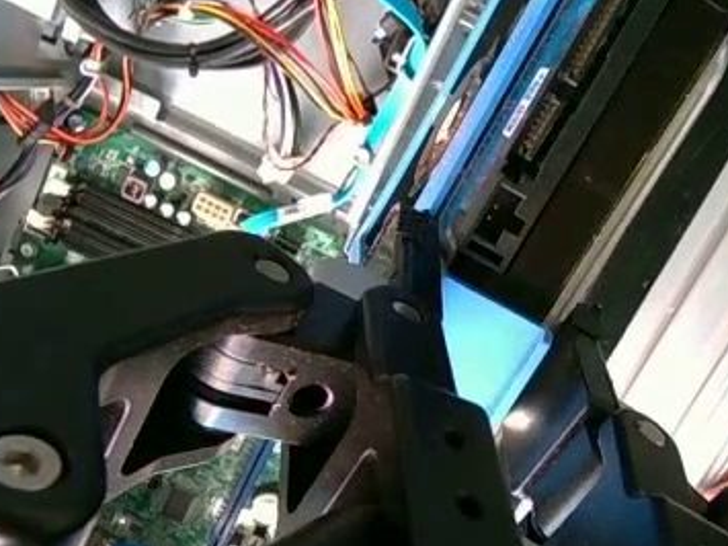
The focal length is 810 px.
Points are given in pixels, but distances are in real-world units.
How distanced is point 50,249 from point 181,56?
0.139 metres

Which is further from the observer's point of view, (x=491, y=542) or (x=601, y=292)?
(x=601, y=292)

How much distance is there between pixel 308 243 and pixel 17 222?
0.160m

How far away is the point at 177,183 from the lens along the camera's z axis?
0.440m

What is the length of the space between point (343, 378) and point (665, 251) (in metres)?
0.200

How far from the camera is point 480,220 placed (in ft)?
0.524

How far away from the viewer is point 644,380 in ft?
1.568

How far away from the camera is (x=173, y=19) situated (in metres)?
0.405

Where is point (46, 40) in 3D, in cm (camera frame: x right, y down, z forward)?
(-13.9, -10.2, 37.9)

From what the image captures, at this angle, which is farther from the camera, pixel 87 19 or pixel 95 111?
pixel 95 111

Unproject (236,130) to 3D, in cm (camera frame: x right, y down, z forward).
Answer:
(-6.7, -7.5, 44.9)

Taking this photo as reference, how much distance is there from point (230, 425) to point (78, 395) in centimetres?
3.6

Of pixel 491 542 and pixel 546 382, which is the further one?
pixel 546 382

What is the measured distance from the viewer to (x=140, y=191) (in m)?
0.436

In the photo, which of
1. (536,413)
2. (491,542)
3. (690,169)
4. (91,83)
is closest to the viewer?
(491,542)

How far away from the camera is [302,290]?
0.365 feet

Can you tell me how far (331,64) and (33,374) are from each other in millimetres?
316

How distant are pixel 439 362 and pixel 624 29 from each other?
80mm

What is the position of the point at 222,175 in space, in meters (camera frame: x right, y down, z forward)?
(-0.075, -0.051, 0.447)

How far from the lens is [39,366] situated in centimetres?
7.7

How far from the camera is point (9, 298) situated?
83 millimetres

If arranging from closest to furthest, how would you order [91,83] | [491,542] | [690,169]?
1. [491,542]
2. [690,169]
3. [91,83]

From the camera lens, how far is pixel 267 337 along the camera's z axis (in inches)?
4.21
